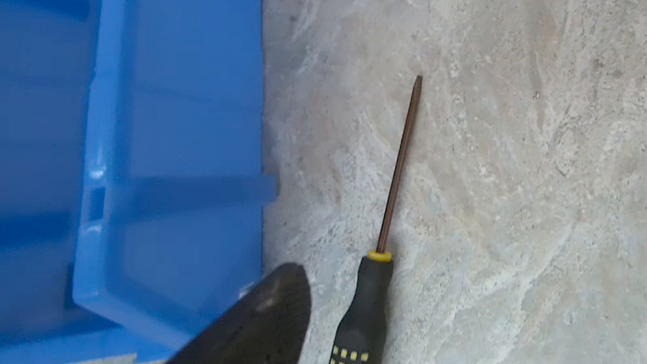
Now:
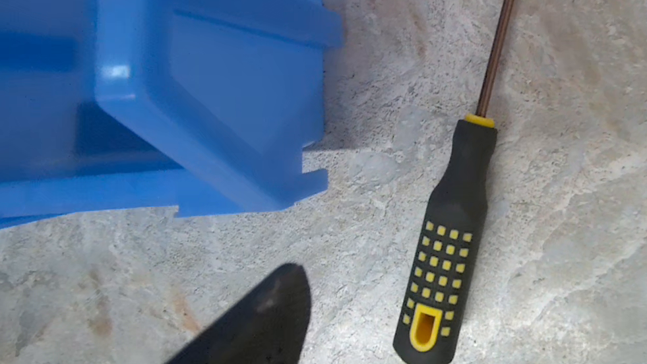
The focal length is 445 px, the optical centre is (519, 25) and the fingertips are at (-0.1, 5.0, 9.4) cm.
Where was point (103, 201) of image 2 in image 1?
[81, 355]
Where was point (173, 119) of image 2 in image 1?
[129, 304]
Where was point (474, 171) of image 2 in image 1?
[373, 299]
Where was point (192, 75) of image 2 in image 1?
[143, 266]
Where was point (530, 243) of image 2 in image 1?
[425, 355]
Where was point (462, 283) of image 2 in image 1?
out of view
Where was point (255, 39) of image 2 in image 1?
[197, 221]
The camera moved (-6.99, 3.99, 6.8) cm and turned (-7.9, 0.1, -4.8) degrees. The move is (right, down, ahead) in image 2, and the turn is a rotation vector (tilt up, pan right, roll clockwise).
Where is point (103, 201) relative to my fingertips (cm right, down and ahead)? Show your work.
Match in image 1: (81, 355)
Lens distortion: small, but non-square pixels can throw off triangulation
Depth by eye ≈ 15.9 cm
Right of the camera ≈ -14.9 cm
Down from the camera ≈ 5.8 cm
Offset = (right, down, depth) - fingertips = (-14.9, 5.8, 15.9) - (-0.1, 5.0, 9.4) = (-14.8, 0.8, 6.5) cm
Between the fingers? no
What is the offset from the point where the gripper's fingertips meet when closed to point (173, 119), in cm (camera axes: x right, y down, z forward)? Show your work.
Match in image 1: (129, 304)
Lens distortion: small, but non-square pixels can throw off triangulation
Depth by eye ≈ 11.2 cm
Right of the camera ≈ -8.7 cm
Down from the camera ≈ 2.2 cm
Offset = (right, down, depth) - fingertips = (-8.7, 2.2, 11.2) - (-0.1, 5.0, 9.4) = (-8.6, -2.8, 1.8) cm
Between the fingers? no
